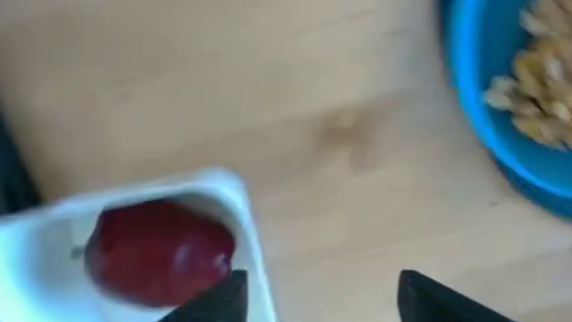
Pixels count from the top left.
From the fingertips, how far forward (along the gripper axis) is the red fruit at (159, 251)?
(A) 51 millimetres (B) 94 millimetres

(B) 94 millimetres

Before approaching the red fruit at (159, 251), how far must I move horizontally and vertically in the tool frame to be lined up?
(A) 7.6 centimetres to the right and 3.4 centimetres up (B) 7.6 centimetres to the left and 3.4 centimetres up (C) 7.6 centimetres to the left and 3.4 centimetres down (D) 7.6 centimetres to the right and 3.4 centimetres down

(C) 7.6 centimetres to the left and 3.4 centimetres down

